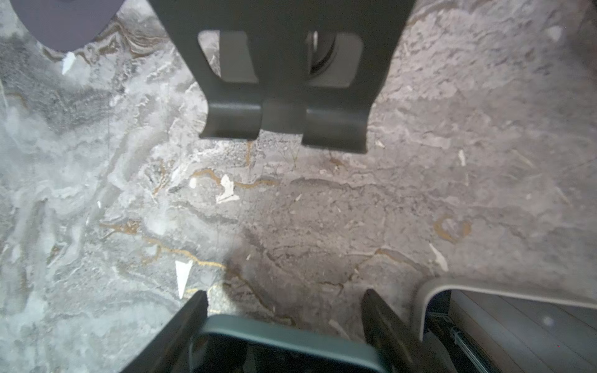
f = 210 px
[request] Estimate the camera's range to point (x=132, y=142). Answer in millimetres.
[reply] Estimated at 114 millimetres.
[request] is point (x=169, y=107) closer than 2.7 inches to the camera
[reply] No
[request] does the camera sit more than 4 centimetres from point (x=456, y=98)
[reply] Yes
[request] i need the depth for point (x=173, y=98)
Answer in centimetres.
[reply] The camera is 11.1 centimetres from point (x=173, y=98).
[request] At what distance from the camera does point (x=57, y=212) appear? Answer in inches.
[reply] Point (x=57, y=212) sits about 4.8 inches away.
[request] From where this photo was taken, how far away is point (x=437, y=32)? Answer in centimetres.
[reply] I'd estimate 9.2 centimetres.
